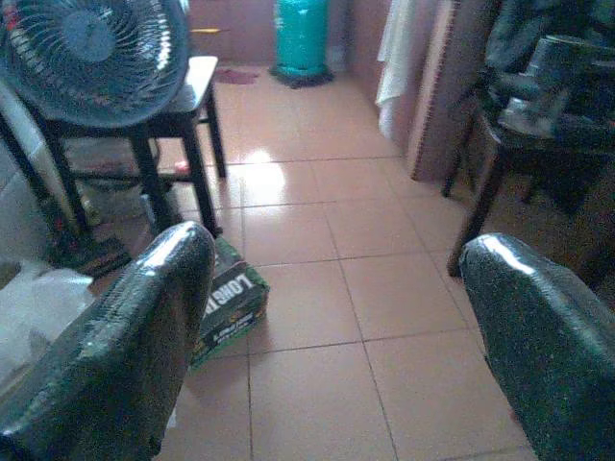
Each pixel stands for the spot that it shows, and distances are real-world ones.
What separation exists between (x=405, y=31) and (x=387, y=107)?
265 mm

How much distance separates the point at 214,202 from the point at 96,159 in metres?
0.382

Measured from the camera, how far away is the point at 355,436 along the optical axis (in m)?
0.775

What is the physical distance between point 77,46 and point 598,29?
1.063 m

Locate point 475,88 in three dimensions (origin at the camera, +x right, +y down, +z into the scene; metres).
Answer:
(0.428, -0.355, 1.009)

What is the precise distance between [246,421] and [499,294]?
827 millimetres

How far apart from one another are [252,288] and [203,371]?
0.707ft

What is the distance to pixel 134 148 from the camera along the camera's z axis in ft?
2.417

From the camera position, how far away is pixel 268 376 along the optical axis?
2.814 ft

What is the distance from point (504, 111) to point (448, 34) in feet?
1.200

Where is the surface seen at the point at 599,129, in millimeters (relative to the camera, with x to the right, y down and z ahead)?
(631, -211, 851)

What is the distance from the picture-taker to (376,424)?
79.3 centimetres

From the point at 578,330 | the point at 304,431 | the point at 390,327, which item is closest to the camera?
the point at 578,330

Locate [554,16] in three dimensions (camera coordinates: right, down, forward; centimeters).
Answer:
(56.1, -48.0, 89.4)

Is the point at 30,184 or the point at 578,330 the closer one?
the point at 578,330

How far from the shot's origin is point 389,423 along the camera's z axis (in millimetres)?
795

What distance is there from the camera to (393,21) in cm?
130.3

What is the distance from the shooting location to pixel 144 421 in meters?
0.066

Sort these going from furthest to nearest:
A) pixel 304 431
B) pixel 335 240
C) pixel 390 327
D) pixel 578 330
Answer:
pixel 335 240
pixel 390 327
pixel 304 431
pixel 578 330

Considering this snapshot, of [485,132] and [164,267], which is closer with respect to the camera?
[164,267]

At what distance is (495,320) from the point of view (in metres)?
0.085

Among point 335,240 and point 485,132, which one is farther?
point 335,240

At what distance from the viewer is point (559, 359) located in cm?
6.5
